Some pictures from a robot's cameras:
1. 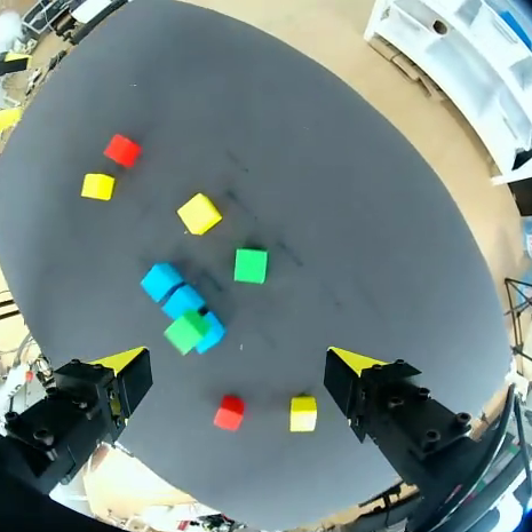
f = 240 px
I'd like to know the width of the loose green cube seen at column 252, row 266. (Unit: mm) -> 31mm
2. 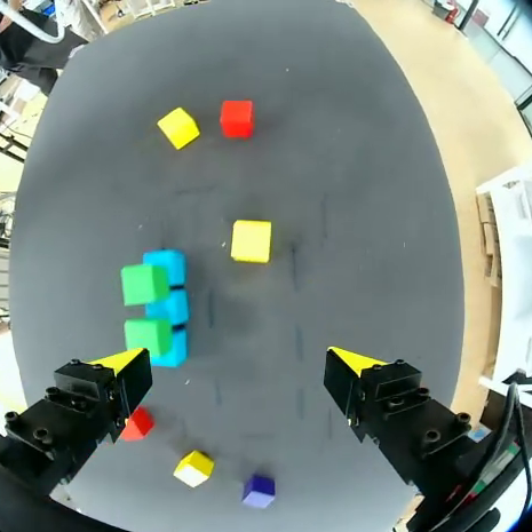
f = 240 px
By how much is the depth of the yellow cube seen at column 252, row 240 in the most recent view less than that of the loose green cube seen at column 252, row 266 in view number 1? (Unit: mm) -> 36mm
